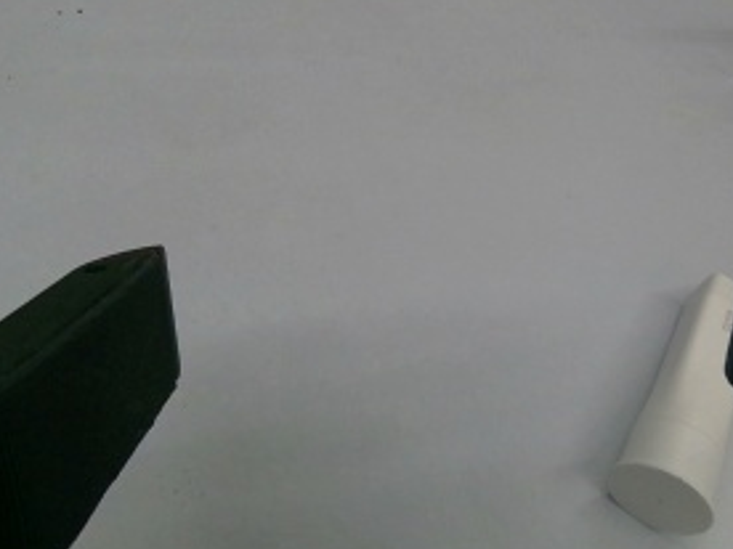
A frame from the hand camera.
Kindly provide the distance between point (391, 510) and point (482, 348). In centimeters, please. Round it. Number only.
6

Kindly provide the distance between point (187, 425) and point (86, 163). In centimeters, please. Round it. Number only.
11

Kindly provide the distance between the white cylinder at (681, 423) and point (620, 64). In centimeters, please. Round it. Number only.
23

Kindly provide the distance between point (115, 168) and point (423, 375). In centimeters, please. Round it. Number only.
13

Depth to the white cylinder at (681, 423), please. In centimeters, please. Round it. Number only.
15

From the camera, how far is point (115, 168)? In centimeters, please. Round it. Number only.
21

